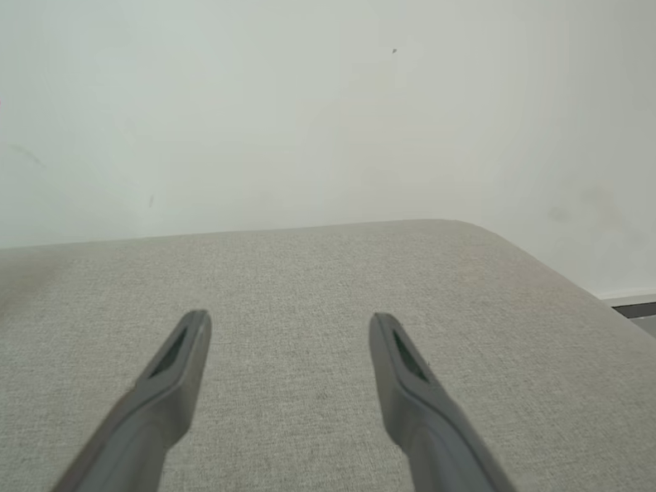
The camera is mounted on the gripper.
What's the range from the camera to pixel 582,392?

It's about 256 millimetres away.

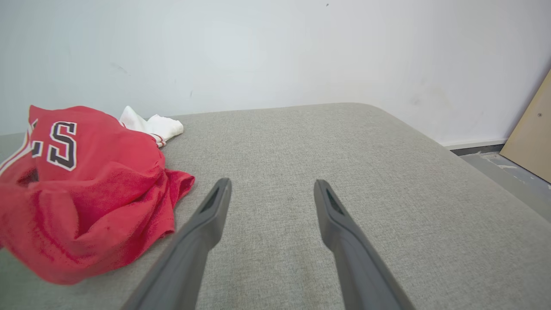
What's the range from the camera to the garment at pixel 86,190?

It's about 151 millimetres away.

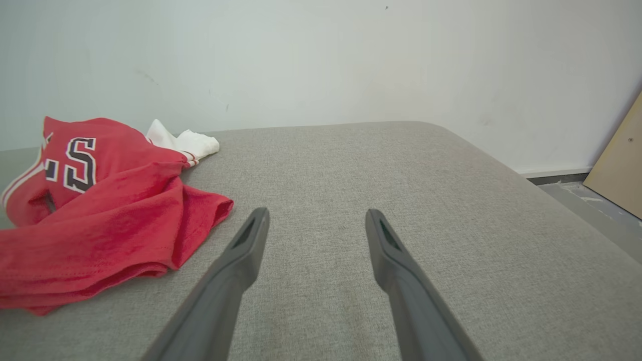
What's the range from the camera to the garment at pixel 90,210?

It's about 178 millimetres away.

